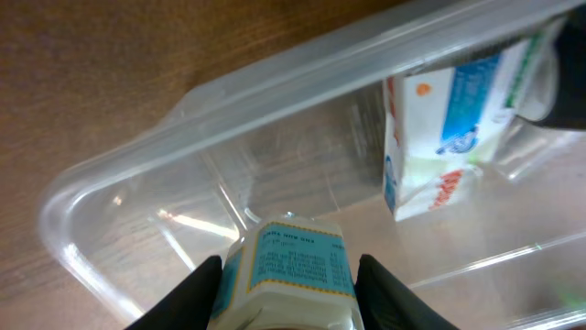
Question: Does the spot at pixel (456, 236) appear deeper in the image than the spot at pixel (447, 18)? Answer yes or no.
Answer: Yes.

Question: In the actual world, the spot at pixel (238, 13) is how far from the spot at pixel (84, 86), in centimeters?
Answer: About 9 centimeters, straight-line.

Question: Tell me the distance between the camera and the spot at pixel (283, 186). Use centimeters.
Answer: Approximately 20 centimeters.

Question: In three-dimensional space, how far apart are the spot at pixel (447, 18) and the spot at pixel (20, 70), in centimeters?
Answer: I'd say 22 centimeters.

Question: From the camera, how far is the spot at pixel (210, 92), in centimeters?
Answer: About 16 centimeters from the camera.

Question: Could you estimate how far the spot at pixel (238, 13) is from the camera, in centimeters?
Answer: It's 14 centimeters away.

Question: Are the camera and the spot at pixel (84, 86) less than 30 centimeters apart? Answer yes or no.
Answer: Yes.

